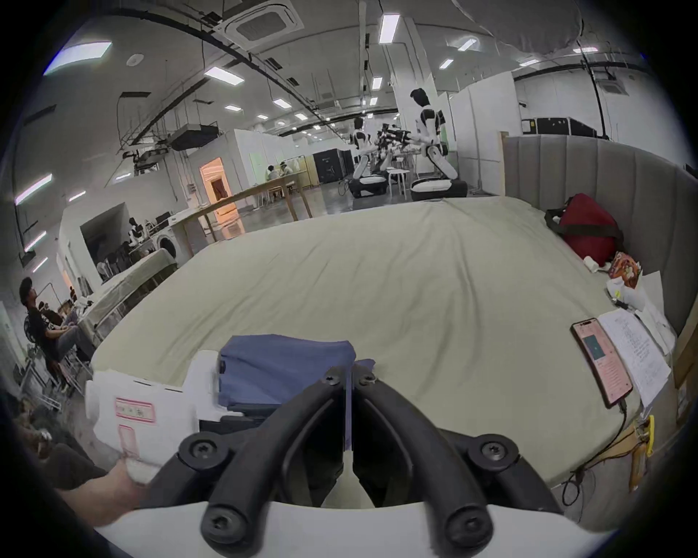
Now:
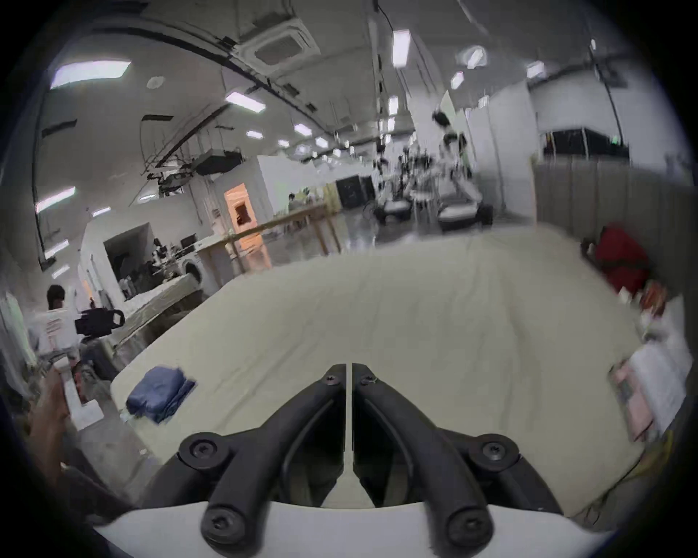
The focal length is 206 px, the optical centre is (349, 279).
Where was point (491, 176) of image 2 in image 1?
[469, 156]
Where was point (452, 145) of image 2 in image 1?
[428, 122]
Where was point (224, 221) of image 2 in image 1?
[200, 196]
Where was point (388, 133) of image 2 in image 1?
[371, 111]
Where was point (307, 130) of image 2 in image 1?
[287, 105]
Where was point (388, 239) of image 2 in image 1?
[360, 208]
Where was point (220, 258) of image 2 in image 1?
[194, 233]
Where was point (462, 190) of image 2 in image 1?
[437, 166]
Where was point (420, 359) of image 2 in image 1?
[357, 302]
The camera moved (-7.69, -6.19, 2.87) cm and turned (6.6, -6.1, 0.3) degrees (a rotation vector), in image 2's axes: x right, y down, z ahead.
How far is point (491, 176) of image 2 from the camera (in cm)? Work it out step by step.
In image 1: (469, 156)
Lens distortion: too large to triangulate
Estimated depth ≈ 257.4 cm
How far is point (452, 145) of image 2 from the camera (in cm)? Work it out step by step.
In image 1: (428, 122)
Lens distortion: too large to triangulate
Estimated depth ≈ 176.3 cm
